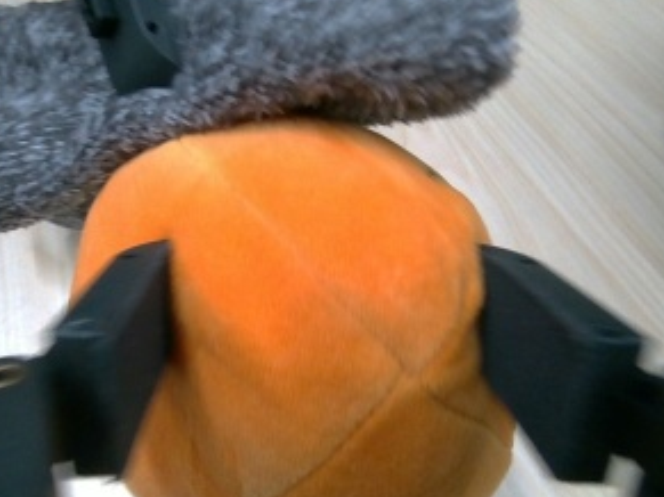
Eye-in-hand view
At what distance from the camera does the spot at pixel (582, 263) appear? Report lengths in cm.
Approximately 24.9 centimeters.
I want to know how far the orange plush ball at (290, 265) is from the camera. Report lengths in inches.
I'd say 3.3 inches.
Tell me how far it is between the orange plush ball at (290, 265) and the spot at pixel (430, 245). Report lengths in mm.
Estimated: 25 millimeters.
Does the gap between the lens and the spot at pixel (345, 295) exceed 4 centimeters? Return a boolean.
True
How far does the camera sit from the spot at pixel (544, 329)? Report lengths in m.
The spot at pixel (544, 329) sits about 0.077 meters away.
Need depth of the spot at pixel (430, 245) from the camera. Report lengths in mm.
The camera is 91 millimeters from the spot at pixel (430, 245).
